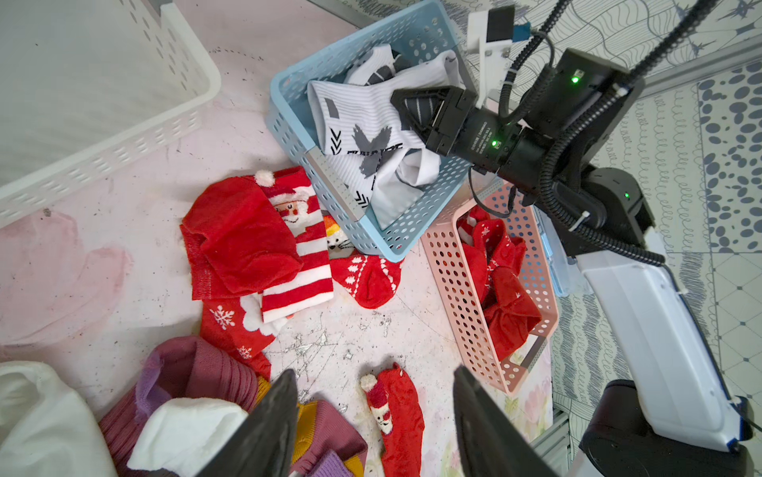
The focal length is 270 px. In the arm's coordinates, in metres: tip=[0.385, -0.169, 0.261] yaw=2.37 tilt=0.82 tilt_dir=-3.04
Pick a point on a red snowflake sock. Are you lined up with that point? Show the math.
Red snowflake sock: pixel (390, 391)
Spot straight below the gripper: (254, 308)
Gap right in the image ≈ 0.184 m
Gap up in the image ≈ -0.123 m
Image right, in the arm's axes = (cos(yaw), sin(yaw)) = (cos(2.37), sin(2.37)) = (-0.717, 0.697)
Image up, in the arm's axes = (-sin(yaw), cos(yaw)) = (-0.697, -0.717)
Move = gap right × image right + gap up × image up = 0.184 × (-0.717, 0.697) + (-0.123) × (-0.697, -0.717) = (-0.046, 0.216) m
New position = tip + move = (0.385, -0.169) + (-0.046, 0.216) = (0.339, 0.047) m
Length of the move = √((-0.046)² + 0.216²) = 0.221 m
Lined up (within 0.02 m)? 0.221 ≥ 0.02, so no
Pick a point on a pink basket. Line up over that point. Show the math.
Pink basket: pixel (496, 370)
Spot straight below the gripper: (254, 308)
Gap right in the image ≈ 0.338 m
Gap up in the image ≈ -0.108 m
Image right, in the arm's axes = (cos(yaw), sin(yaw)) = (cos(2.37), sin(2.37)) = (-0.717, 0.697)
Image up, in the arm's axes = (-sin(yaw), cos(yaw)) = (-0.697, -0.717)
Move = gap right × image right + gap up × image up = 0.338 × (-0.717, 0.697) + (-0.108) × (-0.697, -0.717) = (-0.167, 0.313) m
New position = tip + move = (0.385, -0.169) + (-0.167, 0.313) = (0.218, 0.144) m
Length of the move = √((-0.167)² + 0.313²) = 0.355 m
Lined up before the move (within 0.02 m)? 0.355 ≥ 0.02, so no
